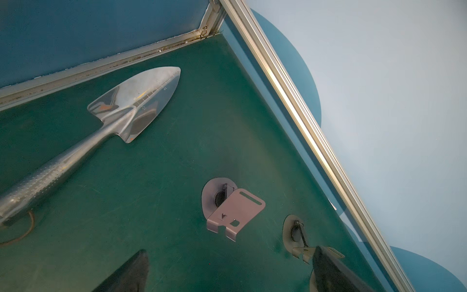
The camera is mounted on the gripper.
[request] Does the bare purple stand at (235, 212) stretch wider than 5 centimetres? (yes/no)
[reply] yes
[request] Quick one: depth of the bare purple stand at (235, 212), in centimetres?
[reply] 24.9 centimetres
